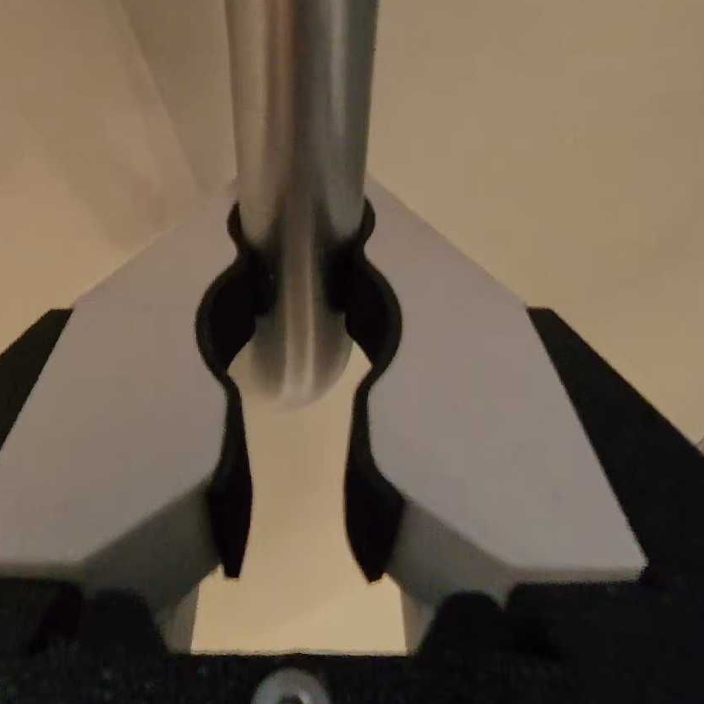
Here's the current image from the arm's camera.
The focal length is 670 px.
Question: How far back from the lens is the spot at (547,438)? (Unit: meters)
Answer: I'd say 0.081 m.

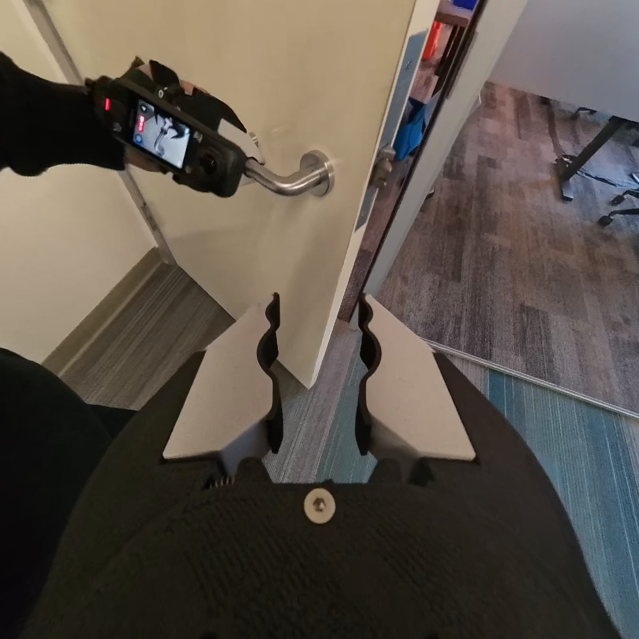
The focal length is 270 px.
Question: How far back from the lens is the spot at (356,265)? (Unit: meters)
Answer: I'd say 1.452 m.

